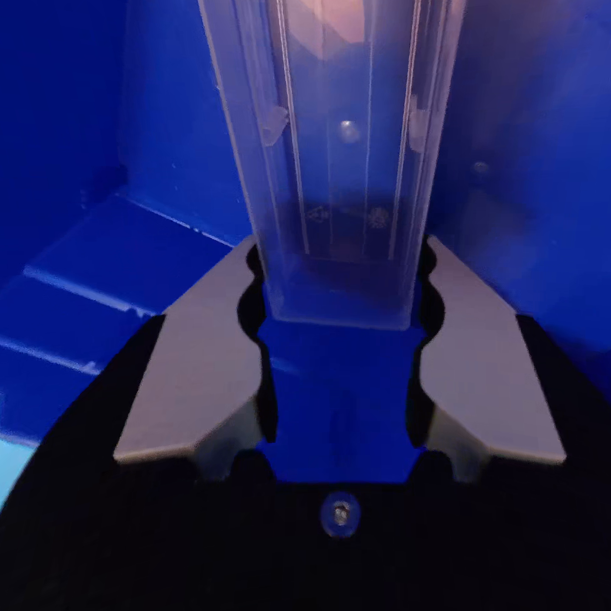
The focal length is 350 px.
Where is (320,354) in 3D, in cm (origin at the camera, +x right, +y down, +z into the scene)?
(0.8, 2.1, 16.8)

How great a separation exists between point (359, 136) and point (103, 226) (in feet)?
0.397

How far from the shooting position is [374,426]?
16.1 cm

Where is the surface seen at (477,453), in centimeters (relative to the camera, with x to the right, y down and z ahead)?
(3.2, 2.6, 6.3)

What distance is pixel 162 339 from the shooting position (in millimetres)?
90

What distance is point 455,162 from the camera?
0.403 feet

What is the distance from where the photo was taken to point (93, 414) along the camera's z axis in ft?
0.245

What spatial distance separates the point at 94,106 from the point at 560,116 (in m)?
0.159

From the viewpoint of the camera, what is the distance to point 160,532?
5.4cm

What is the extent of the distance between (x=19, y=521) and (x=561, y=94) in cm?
16.4

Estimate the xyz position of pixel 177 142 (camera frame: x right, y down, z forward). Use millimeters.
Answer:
(-50, -67, 143)

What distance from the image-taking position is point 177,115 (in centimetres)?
13.4

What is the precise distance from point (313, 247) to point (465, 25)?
81 millimetres

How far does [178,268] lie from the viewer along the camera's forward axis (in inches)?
6.37

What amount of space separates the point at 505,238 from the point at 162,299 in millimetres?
148

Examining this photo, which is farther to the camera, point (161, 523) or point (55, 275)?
point (55, 275)

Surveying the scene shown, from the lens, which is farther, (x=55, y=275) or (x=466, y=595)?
(x=55, y=275)

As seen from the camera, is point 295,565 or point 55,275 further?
point 55,275

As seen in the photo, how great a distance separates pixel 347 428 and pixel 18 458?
512mm

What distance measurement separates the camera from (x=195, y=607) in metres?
0.047

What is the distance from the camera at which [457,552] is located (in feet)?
0.156
